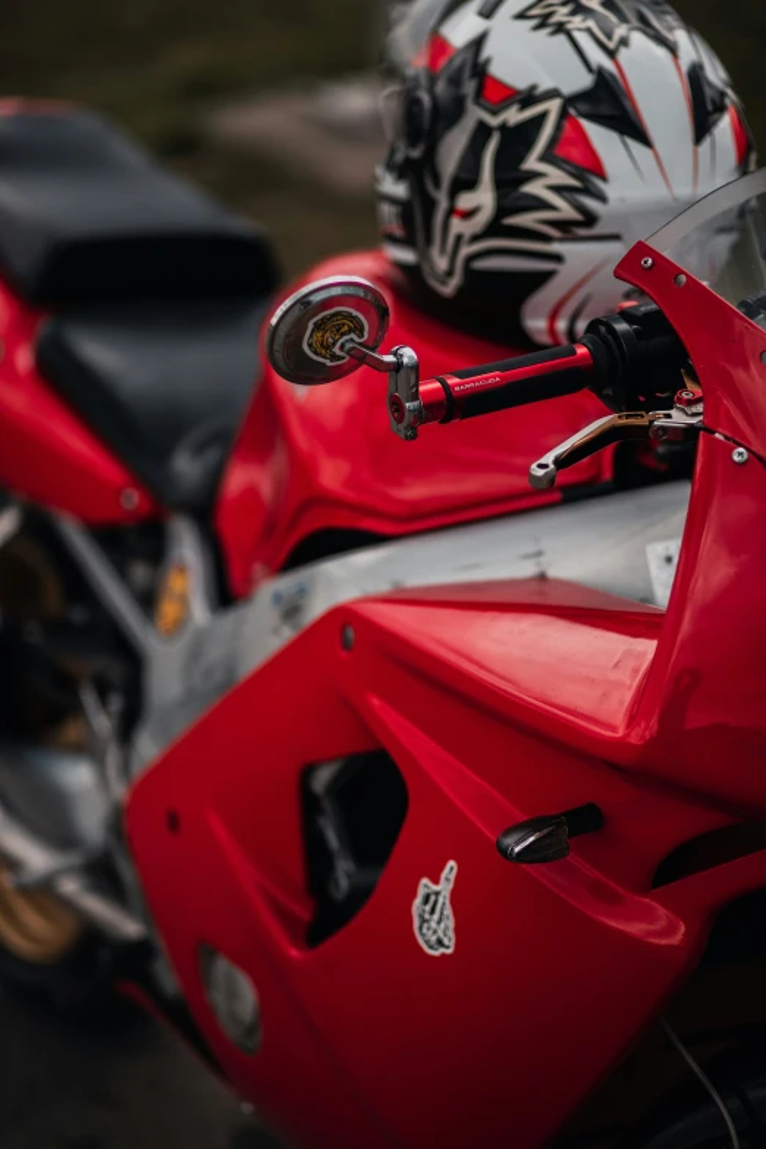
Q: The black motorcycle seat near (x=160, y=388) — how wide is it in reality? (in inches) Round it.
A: I'd estimate 10 in.
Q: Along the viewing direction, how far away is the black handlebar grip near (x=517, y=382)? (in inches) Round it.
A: It's roughly 63 in from the lens.
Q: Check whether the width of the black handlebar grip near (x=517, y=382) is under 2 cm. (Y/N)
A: N.
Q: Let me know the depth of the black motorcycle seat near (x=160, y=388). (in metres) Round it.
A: Around 2.63 m.
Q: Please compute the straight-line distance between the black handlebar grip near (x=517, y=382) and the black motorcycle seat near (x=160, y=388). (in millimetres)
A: Roughly 1088 mm in a straight line.
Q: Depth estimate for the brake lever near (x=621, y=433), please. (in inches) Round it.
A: I'd say 63 in.
